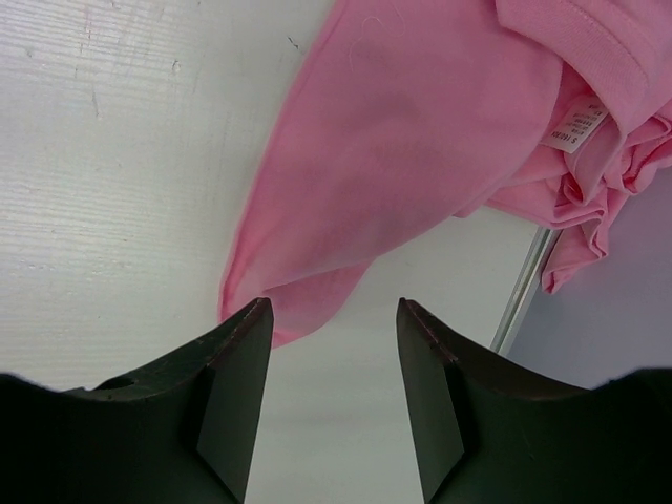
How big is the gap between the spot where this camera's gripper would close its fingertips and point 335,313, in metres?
0.10

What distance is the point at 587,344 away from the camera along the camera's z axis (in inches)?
11.85

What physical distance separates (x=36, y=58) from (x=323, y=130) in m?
0.12

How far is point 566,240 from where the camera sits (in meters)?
0.29

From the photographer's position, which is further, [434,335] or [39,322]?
[39,322]

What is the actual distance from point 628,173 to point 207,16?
0.25 metres

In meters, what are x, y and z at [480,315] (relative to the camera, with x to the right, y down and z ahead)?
(0.104, 0.046, 0.289)

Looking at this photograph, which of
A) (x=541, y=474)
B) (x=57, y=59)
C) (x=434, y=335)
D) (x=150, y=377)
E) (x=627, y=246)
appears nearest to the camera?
(x=541, y=474)

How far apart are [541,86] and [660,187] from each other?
0.469 feet

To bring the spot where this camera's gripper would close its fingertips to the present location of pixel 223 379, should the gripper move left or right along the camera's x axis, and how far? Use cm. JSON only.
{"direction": "left", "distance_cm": 2.4}

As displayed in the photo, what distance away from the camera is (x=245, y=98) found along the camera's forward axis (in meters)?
0.19

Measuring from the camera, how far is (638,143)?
224mm

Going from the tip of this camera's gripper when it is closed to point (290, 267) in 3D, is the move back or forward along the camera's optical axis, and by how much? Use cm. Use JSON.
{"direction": "forward", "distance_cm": 4.7}

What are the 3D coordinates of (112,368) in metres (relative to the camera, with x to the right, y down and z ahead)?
(-0.123, 0.066, 0.230)

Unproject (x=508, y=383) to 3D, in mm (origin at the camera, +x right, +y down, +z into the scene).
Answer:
(31, 23, 72)

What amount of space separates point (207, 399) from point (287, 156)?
145 millimetres

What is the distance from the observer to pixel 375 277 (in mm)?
253

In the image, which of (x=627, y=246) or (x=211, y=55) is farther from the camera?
(x=627, y=246)

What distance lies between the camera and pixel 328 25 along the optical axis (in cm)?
18.8

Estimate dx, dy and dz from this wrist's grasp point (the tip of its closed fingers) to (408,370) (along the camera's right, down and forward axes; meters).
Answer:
(0.023, 0.016, -0.024)

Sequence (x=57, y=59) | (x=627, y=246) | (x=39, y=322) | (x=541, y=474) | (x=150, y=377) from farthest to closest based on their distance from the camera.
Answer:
(x=627, y=246) → (x=39, y=322) → (x=57, y=59) → (x=150, y=377) → (x=541, y=474)

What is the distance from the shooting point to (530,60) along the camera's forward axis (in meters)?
0.18

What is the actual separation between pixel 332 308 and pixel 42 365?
15.9 cm

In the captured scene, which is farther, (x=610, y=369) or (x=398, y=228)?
(x=610, y=369)

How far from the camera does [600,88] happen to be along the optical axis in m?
0.17

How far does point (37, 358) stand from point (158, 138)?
0.444 ft

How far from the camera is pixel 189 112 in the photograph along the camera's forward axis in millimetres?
190
